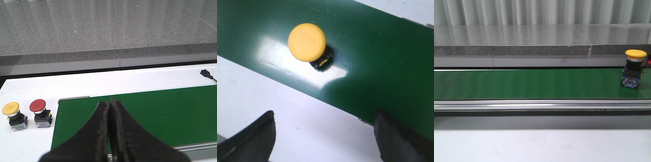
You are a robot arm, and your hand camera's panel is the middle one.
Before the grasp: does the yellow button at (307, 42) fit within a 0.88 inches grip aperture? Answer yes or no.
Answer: No.
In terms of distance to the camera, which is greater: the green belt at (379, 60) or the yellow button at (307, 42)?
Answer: The green belt is further.
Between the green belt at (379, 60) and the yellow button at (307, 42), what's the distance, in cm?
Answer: Just about 11.5 centimeters.
